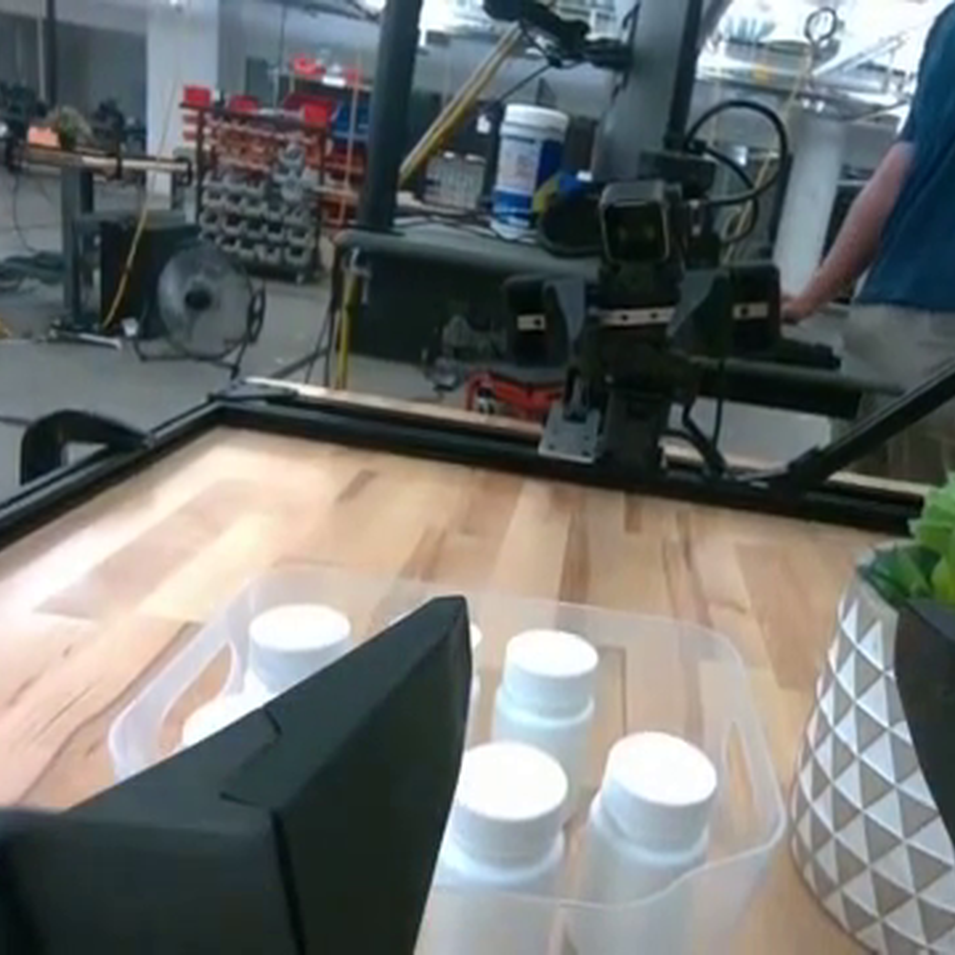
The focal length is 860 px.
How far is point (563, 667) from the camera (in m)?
0.342
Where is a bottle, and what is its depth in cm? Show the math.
Pixel: (545, 693)
Endpoints: (495, 716), (590, 729)
Size in the image = sqrt((590 - 495)^2 + (729 - 716)^2) = 96 px
Actual size ≈ 3.8 cm
Distance = focal length * actual size / size in the image = 860 * 3.8 / 96 = 34.0 cm
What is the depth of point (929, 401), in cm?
77.2
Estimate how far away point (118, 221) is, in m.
3.566
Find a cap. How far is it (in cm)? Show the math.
Pixel: (659, 794)
Endpoints: (605, 778), (711, 804)
Size in the image = sqrt((711 - 605)^2 + (804 - 778)^2) = 109 px
Actual size ≈ 3.5 cm
Distance = focal length * actual size / size in the image = 860 * 3.5 / 109 = 27.6 cm
